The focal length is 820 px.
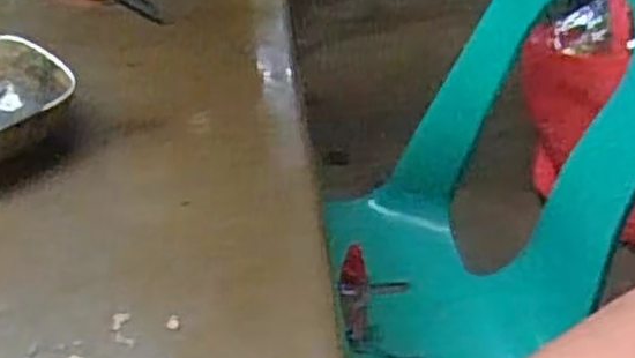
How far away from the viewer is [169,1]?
726mm

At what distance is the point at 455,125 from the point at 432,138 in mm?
29

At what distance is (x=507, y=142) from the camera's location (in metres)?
1.750

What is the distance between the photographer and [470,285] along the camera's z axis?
0.878 m

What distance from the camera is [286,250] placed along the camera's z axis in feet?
1.573

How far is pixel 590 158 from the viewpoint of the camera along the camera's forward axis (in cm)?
80.0

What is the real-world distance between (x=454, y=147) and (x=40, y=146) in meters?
0.516

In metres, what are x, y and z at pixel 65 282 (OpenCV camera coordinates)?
(-0.141, 0.059, 0.449)

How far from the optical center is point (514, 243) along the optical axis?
1905 mm

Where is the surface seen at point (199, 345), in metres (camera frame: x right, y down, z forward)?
(-0.060, 0.084, 0.413)

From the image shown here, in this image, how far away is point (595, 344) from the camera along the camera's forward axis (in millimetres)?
351

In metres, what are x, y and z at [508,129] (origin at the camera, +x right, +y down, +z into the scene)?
(0.367, -0.099, 1.724)

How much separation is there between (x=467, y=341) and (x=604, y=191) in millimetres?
187

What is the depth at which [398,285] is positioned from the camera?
0.890 meters

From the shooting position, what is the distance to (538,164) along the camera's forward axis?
1.786 meters

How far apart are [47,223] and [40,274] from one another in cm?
4.3
